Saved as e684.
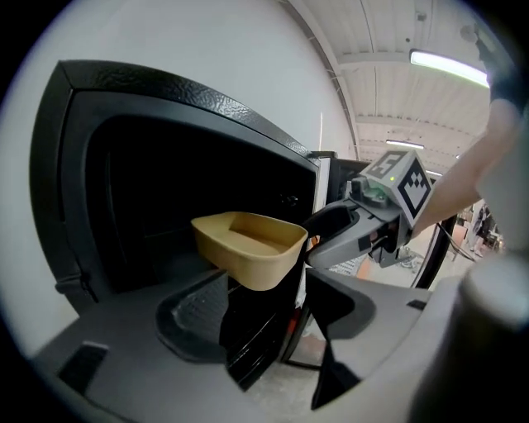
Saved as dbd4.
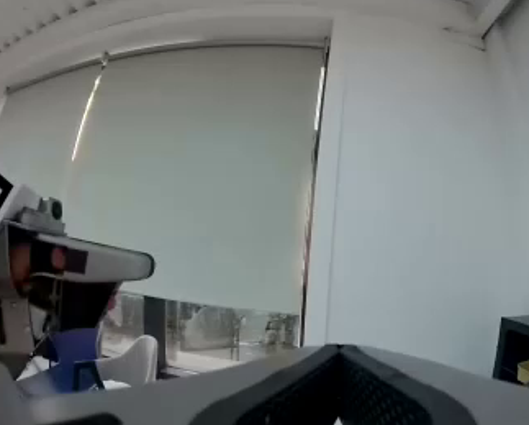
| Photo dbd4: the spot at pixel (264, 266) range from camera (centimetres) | 123 |
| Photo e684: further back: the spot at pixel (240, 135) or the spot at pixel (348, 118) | spot at pixel (348, 118) |
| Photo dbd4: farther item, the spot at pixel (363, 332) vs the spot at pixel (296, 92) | spot at pixel (296, 92) |
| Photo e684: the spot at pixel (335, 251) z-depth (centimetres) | 12 |
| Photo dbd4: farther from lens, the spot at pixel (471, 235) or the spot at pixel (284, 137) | spot at pixel (284, 137) |
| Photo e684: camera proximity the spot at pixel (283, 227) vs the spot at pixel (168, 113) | spot at pixel (168, 113) |
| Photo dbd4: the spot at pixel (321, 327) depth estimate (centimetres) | 99 |
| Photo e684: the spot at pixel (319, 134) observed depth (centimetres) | 119 |
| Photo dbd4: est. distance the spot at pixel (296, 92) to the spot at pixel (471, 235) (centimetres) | 124 |
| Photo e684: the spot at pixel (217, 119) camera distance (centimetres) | 8 |
